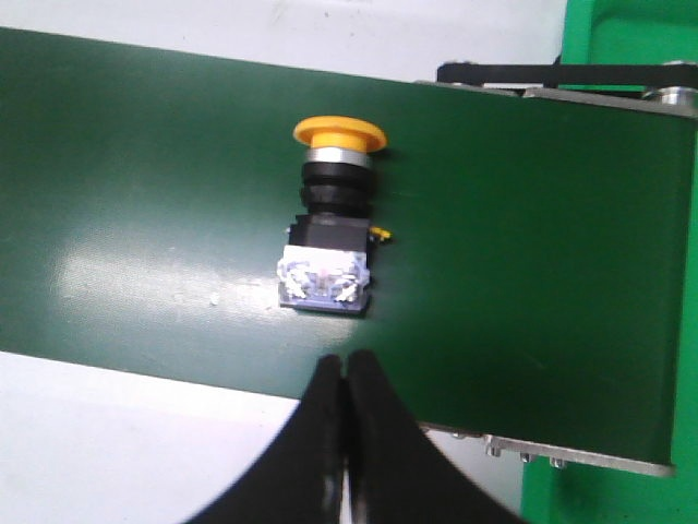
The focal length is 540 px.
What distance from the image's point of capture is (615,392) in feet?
0.73

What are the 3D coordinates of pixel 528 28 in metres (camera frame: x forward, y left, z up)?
(0.317, -0.107, 0.129)

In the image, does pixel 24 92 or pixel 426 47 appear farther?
pixel 426 47

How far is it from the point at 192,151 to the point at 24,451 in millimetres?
195

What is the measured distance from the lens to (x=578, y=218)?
23.4cm

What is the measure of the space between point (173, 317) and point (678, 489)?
0.27 m

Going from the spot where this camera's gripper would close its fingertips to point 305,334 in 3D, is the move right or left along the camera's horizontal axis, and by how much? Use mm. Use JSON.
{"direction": "left", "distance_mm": 20}

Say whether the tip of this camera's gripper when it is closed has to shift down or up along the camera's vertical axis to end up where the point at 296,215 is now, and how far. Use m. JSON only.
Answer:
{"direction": "up", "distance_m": 0.047}

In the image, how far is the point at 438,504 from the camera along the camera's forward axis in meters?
0.06

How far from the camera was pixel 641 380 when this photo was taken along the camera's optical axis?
0.22m

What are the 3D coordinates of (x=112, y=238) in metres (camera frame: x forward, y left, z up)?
(0.240, 0.103, 0.005)

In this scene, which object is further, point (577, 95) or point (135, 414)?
point (135, 414)

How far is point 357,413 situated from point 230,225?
0.16 m

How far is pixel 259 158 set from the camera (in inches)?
9.53

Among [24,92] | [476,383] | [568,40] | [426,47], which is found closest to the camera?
[476,383]

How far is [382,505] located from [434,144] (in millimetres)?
195

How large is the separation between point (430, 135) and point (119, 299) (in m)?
0.15

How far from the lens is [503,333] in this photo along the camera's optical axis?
0.23 meters

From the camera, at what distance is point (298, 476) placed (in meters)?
0.07

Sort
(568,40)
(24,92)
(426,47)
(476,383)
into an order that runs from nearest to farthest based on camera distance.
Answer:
(476,383) < (24,92) < (568,40) < (426,47)

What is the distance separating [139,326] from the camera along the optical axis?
0.23m

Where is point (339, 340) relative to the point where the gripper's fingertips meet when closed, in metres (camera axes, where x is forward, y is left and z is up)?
(0.114, 0.005, -0.007)

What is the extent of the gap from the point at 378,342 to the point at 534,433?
2.88 inches

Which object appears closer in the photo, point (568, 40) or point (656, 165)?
point (656, 165)

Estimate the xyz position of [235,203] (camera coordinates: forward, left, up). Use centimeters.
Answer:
(24.0, 4.9, 2.0)

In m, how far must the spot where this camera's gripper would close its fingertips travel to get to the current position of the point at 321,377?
0.02

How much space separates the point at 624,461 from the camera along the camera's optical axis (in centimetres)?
21.7
